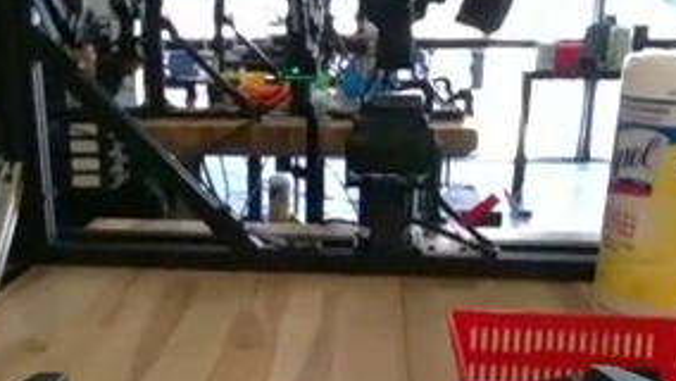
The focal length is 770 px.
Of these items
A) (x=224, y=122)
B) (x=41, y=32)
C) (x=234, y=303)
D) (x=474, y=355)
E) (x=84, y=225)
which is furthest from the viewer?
(x=224, y=122)

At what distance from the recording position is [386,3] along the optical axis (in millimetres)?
636

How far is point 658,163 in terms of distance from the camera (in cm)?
63.5

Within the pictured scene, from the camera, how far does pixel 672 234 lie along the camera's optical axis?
0.640 metres

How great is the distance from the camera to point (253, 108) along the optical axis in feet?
6.223

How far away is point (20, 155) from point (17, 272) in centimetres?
11.5

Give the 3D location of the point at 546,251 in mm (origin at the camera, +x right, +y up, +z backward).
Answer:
(204, -62, -787)

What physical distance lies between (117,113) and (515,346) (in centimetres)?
44.0

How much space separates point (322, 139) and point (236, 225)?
41.28 inches

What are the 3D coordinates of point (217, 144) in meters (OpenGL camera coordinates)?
(-0.281, 0.104, -1.806)

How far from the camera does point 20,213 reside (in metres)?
0.757

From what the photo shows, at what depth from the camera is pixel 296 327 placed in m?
0.631

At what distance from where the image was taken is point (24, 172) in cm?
75.2

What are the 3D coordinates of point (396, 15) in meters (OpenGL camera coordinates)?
(0.045, 0.138, -0.648)

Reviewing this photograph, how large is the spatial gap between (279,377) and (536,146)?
12.163 ft

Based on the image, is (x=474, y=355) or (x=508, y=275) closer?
(x=474, y=355)

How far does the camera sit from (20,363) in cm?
55.0

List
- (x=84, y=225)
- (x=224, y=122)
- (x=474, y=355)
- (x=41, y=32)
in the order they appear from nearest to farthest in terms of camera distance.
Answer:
(x=474, y=355) < (x=41, y=32) < (x=84, y=225) < (x=224, y=122)

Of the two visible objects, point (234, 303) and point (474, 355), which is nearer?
point (474, 355)

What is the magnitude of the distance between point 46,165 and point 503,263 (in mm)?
458

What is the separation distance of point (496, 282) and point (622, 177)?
155 millimetres

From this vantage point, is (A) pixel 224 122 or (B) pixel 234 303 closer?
(B) pixel 234 303

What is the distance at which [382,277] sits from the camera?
75.8 centimetres
